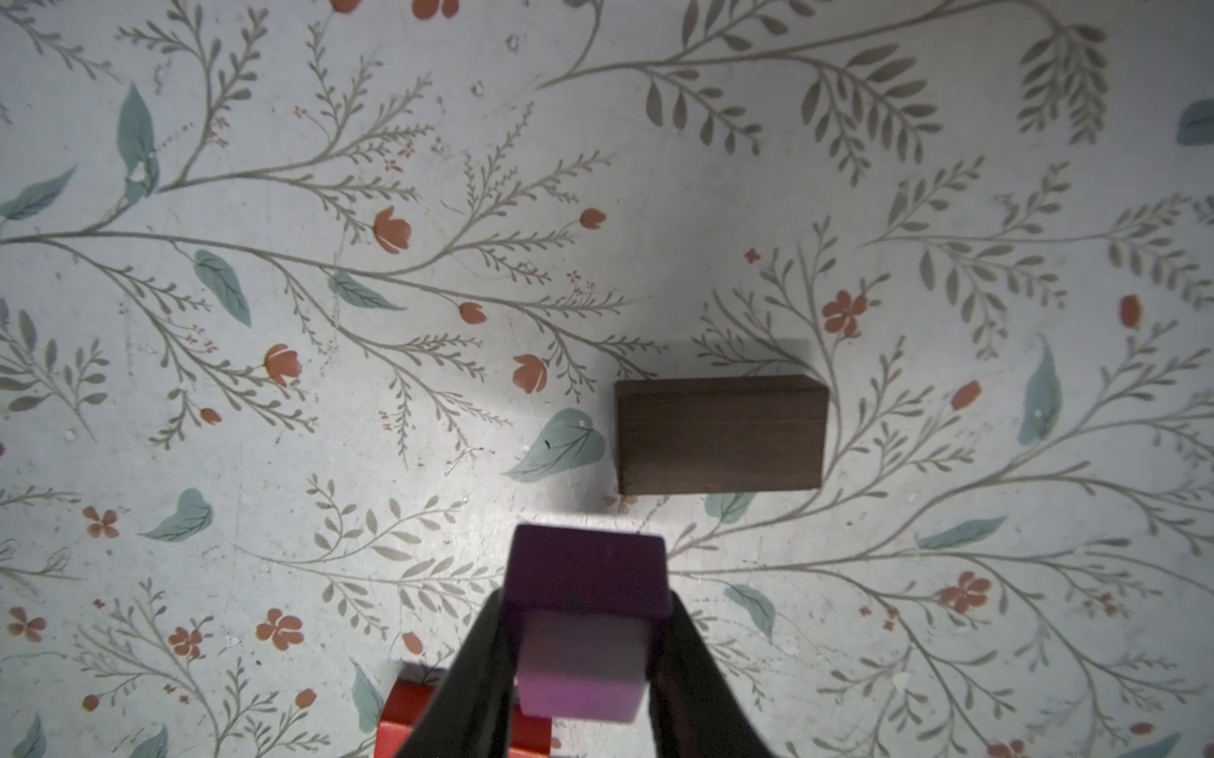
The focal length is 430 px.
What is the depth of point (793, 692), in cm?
15.8
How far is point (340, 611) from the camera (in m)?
0.15
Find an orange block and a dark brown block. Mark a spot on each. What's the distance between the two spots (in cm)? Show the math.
Orange block: pixel (406, 703), depth ≈ 15.1 cm
Dark brown block: pixel (705, 435), depth ≈ 12.1 cm
Gap in the image plane ≈ 13.5 cm
Depth gap = 15.1 − 12.1 = 3.0 cm
Straight-line distance = √(gap in the image plane² + depth gap²) = √(13.5² + 3.0²) = 13.8 cm
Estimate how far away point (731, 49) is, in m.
0.11
